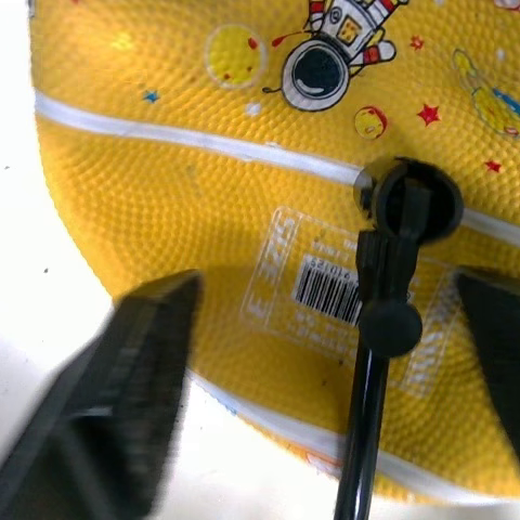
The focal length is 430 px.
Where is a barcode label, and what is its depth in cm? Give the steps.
Position in the image: (325, 287)
Edge pixels: (321, 312), (339, 265)
Size in pixels = sqrt((339 - 321)^2 + (312 - 265)^2) = 50 px
Real size: about 1.3 cm
Depth = focal length * real size / size in pixels = 430 * 1.3 / 50 = 11.2 cm
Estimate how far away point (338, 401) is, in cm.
10.5
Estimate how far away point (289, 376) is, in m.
0.107
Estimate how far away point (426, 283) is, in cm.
10.4
